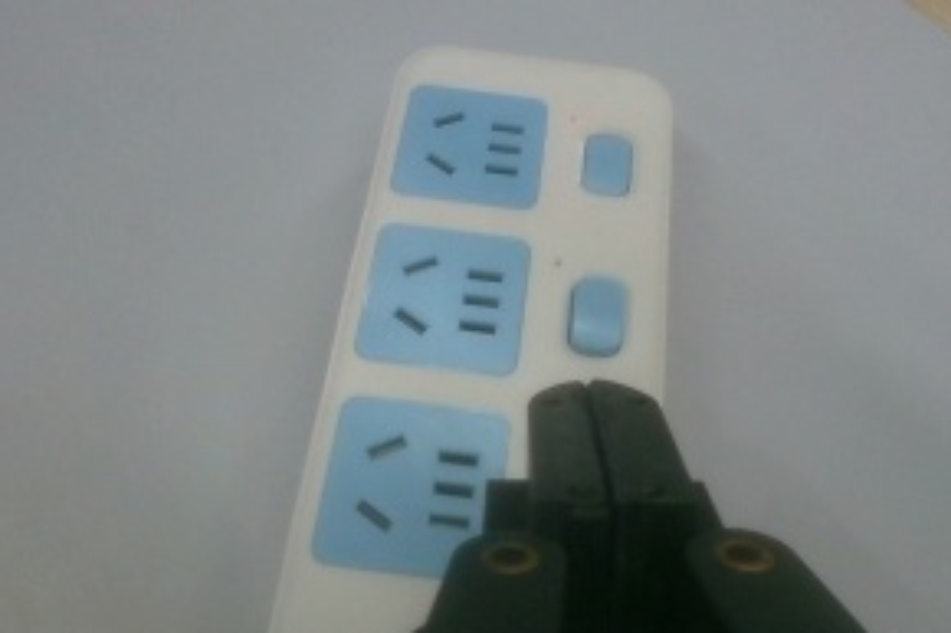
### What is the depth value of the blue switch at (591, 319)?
6.1 inches.

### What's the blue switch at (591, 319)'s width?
0.5 inches.

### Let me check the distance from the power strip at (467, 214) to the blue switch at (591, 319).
1.5 inches.

